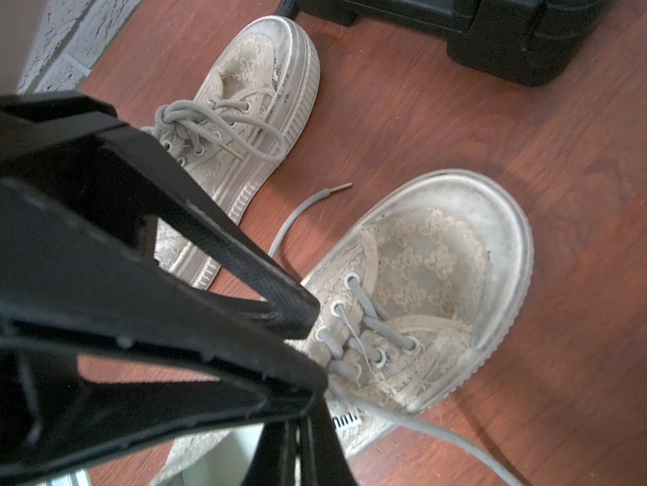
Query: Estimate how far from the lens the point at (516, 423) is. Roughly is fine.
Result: 16 centimeters
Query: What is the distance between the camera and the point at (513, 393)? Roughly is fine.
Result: 16 centimeters
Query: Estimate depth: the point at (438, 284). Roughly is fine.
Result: 14 centimeters
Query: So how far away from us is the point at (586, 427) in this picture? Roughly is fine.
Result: 15 centimeters
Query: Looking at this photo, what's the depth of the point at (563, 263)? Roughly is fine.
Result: 17 centimeters
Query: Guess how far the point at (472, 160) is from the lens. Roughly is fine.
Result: 19 centimeters
